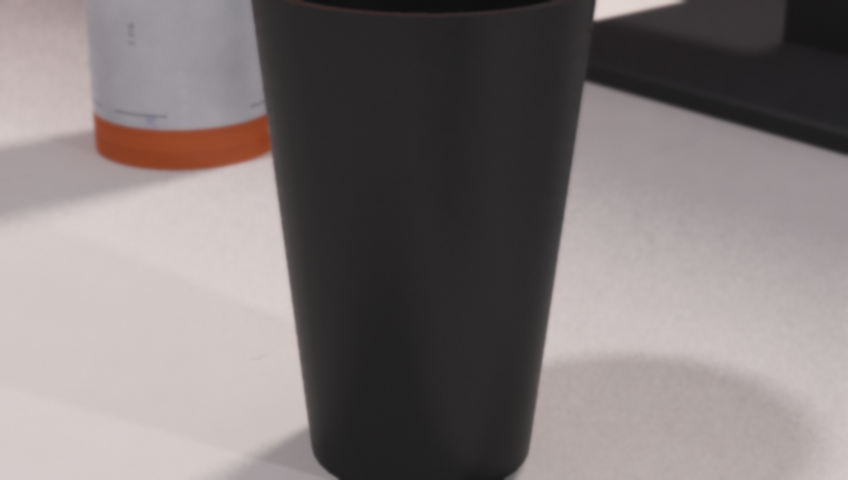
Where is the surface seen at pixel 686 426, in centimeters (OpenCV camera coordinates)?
(6.3, 4.5, 37.9)

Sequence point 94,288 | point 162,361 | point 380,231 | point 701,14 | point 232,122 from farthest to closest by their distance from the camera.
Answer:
point 701,14
point 232,122
point 94,288
point 162,361
point 380,231

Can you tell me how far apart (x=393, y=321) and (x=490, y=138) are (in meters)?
0.045

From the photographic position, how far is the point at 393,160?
31.1 cm

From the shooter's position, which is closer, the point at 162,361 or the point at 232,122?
the point at 162,361

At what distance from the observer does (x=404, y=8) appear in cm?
36.6

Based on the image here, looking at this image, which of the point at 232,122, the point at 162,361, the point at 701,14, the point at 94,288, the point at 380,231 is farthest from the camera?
the point at 701,14

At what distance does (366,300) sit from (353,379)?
0.068 ft

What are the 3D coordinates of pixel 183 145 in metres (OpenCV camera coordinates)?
(-0.084, -0.033, 0.551)

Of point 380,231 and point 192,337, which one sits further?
point 192,337

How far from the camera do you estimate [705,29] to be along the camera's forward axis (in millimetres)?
713

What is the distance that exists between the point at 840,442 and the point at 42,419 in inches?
7.52

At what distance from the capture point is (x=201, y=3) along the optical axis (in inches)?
21.05

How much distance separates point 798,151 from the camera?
0.580m

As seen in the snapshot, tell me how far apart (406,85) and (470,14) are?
18mm

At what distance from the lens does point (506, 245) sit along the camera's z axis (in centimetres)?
32.5

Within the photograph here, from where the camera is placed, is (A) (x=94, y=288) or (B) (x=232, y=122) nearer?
(A) (x=94, y=288)

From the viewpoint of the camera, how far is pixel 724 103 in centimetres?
61.1

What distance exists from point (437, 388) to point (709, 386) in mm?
95

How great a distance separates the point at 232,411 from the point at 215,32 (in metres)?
0.194

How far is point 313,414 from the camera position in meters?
0.355

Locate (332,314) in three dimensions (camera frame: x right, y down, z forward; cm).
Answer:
(-1.9, 1.6, 33.4)

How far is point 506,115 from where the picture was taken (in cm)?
31.0
